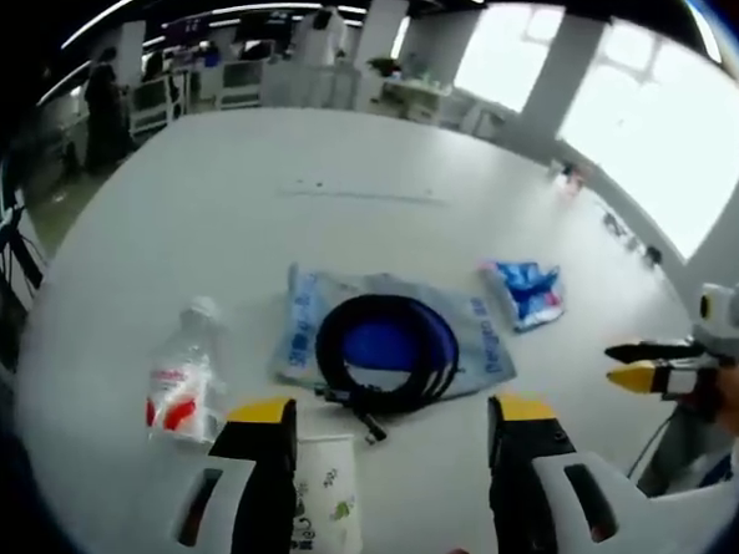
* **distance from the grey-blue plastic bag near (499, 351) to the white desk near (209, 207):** 0.409 meters.
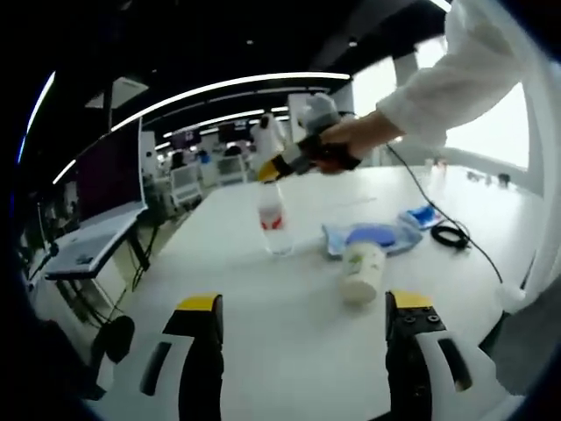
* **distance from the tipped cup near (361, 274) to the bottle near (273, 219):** 0.185 meters.
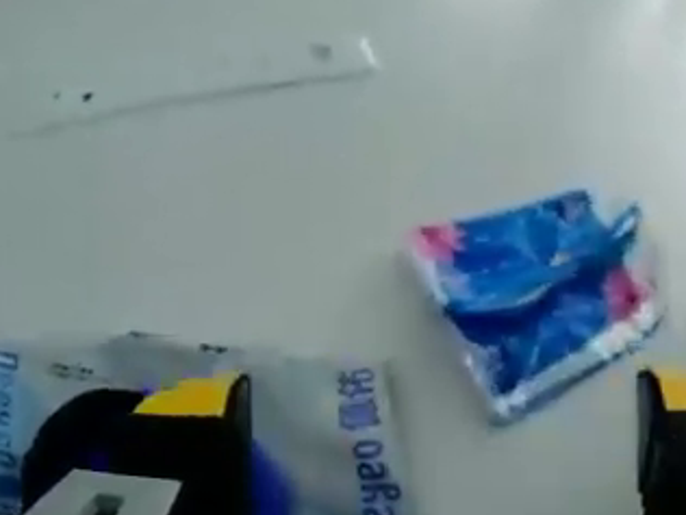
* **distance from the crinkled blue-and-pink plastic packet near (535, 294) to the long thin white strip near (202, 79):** 0.282 meters.
